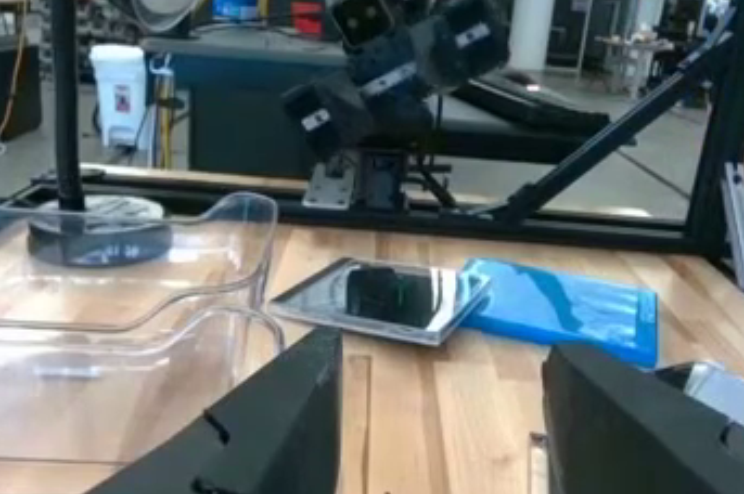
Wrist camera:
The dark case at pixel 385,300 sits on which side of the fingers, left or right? left
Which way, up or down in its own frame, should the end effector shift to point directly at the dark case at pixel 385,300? down
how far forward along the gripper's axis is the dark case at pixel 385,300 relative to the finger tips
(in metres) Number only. 0.350
